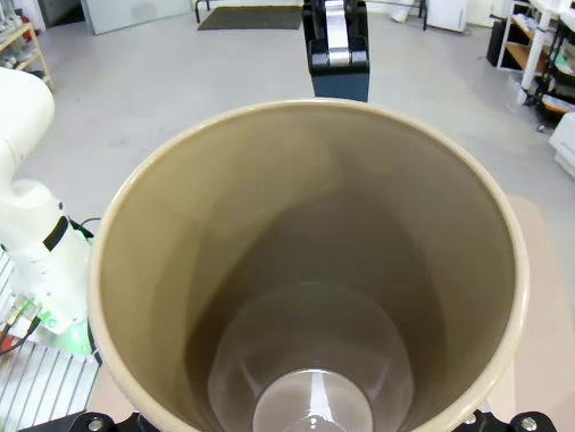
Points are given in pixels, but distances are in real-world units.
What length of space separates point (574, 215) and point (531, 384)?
176.7 centimetres

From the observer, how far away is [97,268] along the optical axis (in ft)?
0.261

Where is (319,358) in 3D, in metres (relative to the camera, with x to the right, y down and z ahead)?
(0.013, 0.058, 0.160)

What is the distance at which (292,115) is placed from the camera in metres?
0.114

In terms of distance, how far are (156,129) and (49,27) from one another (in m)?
3.406

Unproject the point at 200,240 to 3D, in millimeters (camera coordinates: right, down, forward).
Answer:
(-26, 7, 121)

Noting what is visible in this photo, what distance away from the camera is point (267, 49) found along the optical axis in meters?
2.967

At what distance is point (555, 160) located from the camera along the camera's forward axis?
199.8 cm

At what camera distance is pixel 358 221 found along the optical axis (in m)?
0.131

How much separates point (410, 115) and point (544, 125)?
2.993 feet

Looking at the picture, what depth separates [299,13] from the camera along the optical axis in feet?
11.401

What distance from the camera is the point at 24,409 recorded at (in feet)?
1.742

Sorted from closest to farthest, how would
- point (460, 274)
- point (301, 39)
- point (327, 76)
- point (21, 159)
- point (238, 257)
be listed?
point (460, 274) < point (238, 257) < point (327, 76) < point (21, 159) < point (301, 39)

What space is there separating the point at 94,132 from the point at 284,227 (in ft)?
8.544

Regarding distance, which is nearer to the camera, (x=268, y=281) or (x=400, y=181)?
(x=400, y=181)

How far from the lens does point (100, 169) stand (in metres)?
2.124

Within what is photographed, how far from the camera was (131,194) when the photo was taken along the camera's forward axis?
3.71 inches

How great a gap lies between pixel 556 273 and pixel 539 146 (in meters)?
1.994

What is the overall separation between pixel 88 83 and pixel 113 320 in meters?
3.369

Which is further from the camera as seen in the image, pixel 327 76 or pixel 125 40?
pixel 125 40

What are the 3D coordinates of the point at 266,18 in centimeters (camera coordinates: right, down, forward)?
(-19.8, -177.7, 341.3)

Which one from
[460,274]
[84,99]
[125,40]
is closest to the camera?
[460,274]

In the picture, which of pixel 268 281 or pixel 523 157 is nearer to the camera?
pixel 268 281
